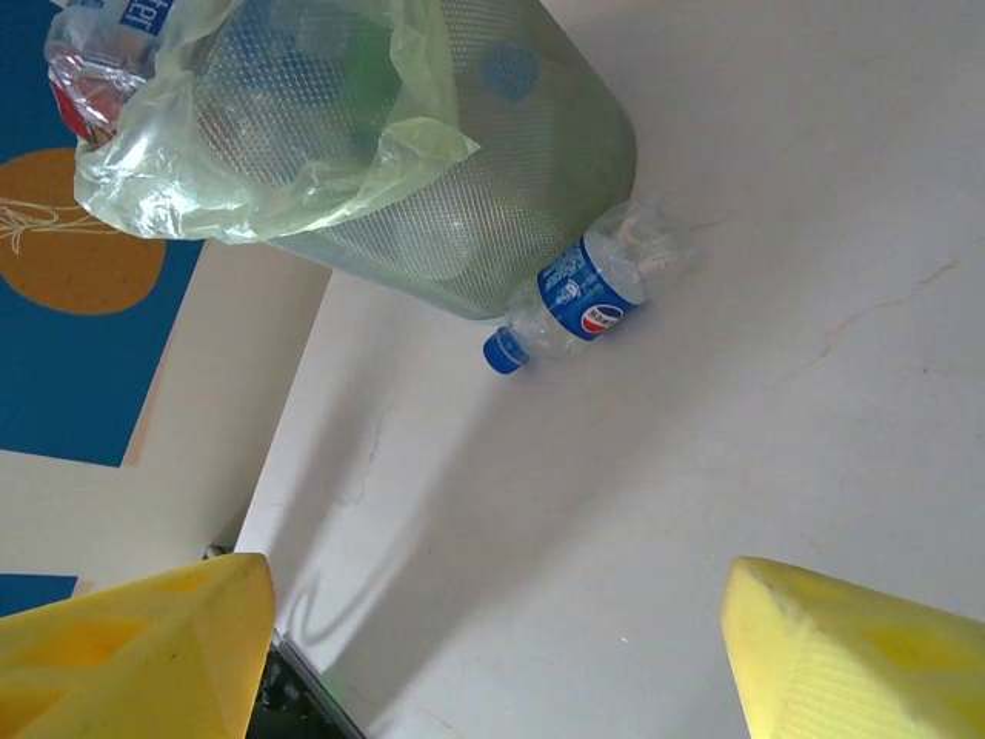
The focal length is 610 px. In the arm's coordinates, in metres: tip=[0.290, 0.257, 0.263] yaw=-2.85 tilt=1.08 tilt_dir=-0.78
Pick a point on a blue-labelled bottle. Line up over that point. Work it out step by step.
Blue-labelled bottle: pixel (631, 253)
Going straight down, the gripper lands at: (878, 620)
Gap right in the image ~ -0.071 m
Gap up in the image ~ 0.195 m
Image right, in the arm's axes = (cos(yaw), sin(yaw)) = (cos(-2.85), sin(-2.85)) = (-0.958, -0.287)
Image up, in the arm's axes = (-sin(yaw), cos(yaw)) = (0.287, -0.958)
Move = gap right * image right + gap up * image up = -0.071 * (-0.958, -0.287) + 0.195 * (0.287, -0.958) = (0.124, -0.166) m
New position = tip + move = (0.290, 0.257) + (0.124, -0.166) = (0.414, 0.091) m
Length of the move = sqrt(0.124**2 + (-0.166)**2) = 0.207 m
Lined up already (within 0.02 m)? 0.207 >= 0.02, so no
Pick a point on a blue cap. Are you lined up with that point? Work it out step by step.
Blue cap: pixel (504, 353)
Going straight down, the gripper lands at: (878, 620)
Gap right in the image ~ -0.183 m
Gap up in the image ~ 0.173 m
Image right, in the arm's axes = (cos(yaw), sin(yaw)) = (cos(-2.85), sin(-2.85)) = (-0.958, -0.287)
Image up, in the arm's axes = (-sin(yaw), cos(yaw)) = (0.287, -0.958)
Move = gap right * image right + gap up * image up = -0.183 * (-0.958, -0.287) + 0.173 * (0.287, -0.958) = (0.225, -0.113) m
New position = tip + move = (0.290, 0.257) + (0.225, -0.113) = (0.515, 0.144) m
Length of the move = sqrt(0.225**2 + (-0.113)**2) = 0.252 m
Lined up (within 0.02 m)? 0.252 >= 0.02, so no
